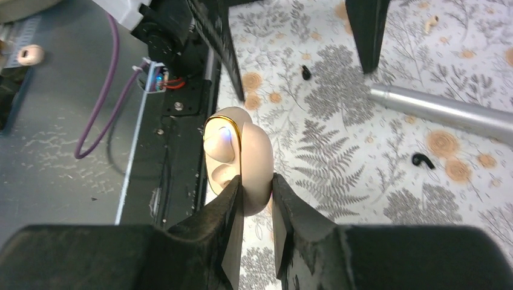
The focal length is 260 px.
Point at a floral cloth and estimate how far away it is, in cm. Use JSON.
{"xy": [346, 142], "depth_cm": 38.5}
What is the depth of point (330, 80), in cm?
42.5
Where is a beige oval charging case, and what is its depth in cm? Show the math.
Position in the image: (238, 147)
Opposite edges: (233, 107), (246, 216)
Span in the image = √((246 − 233)² + (216 − 107)²) = 110 px
Actual span ≈ 6.0 cm
Distance = focal length × actual span ÷ span in the image = 260 × 6.0 ÷ 110 = 14.2 cm
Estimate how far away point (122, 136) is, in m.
0.463
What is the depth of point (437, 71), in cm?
39.5
